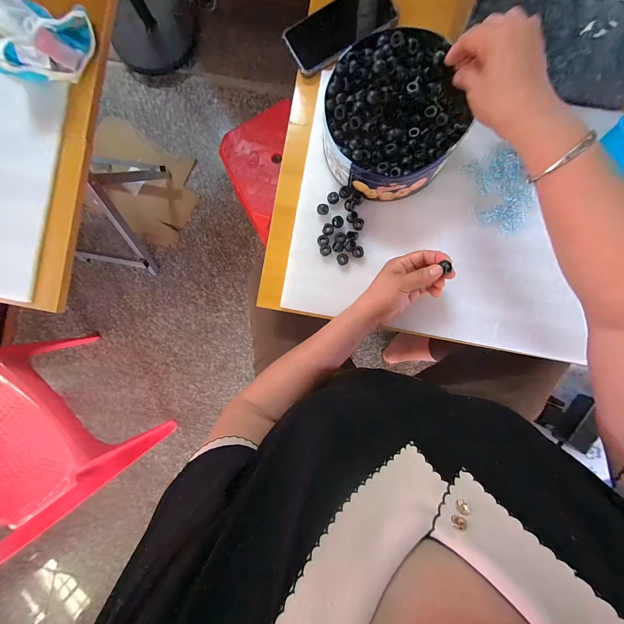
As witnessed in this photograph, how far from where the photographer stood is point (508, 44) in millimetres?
238

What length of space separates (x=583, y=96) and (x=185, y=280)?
1.063 metres

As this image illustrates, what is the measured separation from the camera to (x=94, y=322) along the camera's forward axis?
101.1cm

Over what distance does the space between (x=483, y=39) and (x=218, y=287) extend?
2.909ft

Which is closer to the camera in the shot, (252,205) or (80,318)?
(252,205)

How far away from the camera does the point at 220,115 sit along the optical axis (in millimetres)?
954

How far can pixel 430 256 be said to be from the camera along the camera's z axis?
354mm

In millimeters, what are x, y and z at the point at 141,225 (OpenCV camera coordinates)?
(-638, -321, 982)

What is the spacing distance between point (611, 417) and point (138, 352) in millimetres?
1189

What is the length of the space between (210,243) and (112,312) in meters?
0.465

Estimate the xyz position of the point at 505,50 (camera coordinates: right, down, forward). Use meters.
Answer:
(0.176, -0.239, 0.240)

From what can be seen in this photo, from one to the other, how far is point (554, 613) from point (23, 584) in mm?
2077

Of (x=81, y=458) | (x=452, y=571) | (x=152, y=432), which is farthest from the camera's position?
(x=152, y=432)

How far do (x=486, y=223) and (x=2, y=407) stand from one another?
1.209 m

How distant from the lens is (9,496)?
667 mm

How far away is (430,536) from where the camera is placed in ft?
0.541

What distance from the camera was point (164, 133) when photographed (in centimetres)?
96.9

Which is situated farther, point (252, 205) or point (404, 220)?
point (252, 205)

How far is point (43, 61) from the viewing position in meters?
0.408

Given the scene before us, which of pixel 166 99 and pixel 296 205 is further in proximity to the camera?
pixel 166 99

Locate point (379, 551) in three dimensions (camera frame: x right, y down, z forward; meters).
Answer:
(0.041, 0.145, 0.159)

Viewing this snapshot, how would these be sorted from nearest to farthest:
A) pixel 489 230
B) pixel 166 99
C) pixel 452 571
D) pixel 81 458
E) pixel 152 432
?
pixel 452 571 → pixel 489 230 → pixel 81 458 → pixel 152 432 → pixel 166 99

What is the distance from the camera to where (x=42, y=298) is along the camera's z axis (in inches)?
17.73
